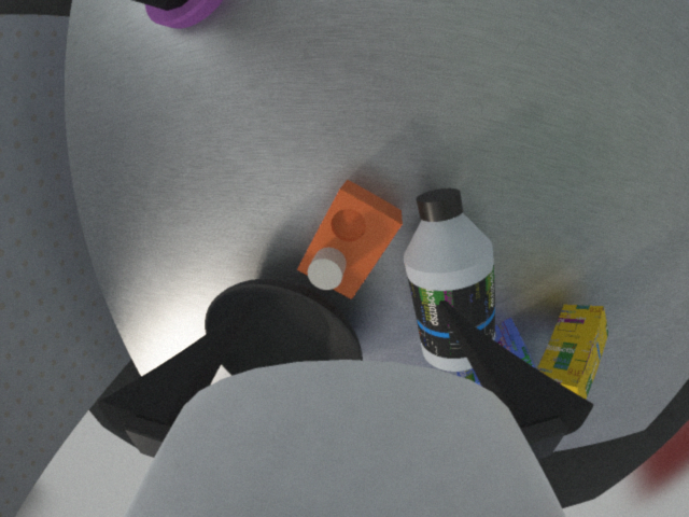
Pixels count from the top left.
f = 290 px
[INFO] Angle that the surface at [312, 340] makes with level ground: 0 deg
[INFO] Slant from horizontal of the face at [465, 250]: 41 deg
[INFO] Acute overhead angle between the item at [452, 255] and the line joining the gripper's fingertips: 73 deg
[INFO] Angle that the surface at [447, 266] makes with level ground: 37 deg
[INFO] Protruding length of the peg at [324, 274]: 2cm
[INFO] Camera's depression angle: 62 deg
